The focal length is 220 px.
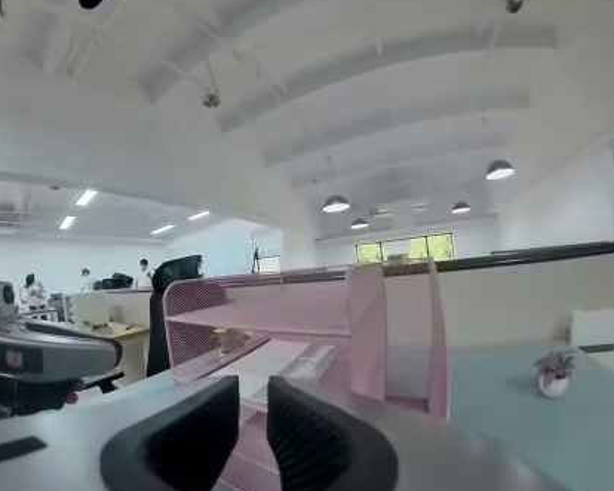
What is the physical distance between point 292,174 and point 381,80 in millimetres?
2528

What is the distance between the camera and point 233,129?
133.87 inches

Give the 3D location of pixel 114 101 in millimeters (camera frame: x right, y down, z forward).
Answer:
(-2179, -1842, 1850)

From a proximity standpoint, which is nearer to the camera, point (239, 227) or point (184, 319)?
point (184, 319)

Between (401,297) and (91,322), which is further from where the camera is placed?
(91,322)

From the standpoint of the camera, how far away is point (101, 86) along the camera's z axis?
1654 millimetres

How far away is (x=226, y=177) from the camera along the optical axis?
3.601m

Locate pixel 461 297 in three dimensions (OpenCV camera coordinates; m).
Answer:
(0.480, 0.146, 0.634)

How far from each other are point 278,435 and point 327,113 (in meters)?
4.179

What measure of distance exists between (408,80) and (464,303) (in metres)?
3.633

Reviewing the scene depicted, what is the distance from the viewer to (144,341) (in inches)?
42.27

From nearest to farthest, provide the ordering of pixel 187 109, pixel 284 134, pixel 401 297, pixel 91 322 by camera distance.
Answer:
pixel 401 297 < pixel 91 322 < pixel 187 109 < pixel 284 134

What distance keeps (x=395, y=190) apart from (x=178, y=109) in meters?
5.023

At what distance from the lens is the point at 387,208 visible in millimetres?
6099

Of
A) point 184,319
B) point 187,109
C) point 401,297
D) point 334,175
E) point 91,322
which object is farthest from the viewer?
point 334,175

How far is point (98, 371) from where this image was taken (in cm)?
10.3

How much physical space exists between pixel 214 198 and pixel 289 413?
12.419 feet

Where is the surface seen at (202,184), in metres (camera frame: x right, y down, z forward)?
(-1.593, -0.987, 3.204)

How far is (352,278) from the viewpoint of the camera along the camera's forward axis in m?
0.164

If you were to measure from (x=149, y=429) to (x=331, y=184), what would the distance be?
5487 mm

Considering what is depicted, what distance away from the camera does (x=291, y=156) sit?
4233mm

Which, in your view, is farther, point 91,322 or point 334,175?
point 334,175

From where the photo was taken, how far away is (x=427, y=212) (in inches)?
224.42
